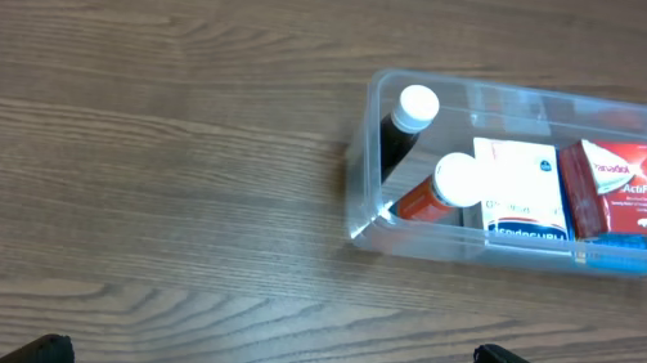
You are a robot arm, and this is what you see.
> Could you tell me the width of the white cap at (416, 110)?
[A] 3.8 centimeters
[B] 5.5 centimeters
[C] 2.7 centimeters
C
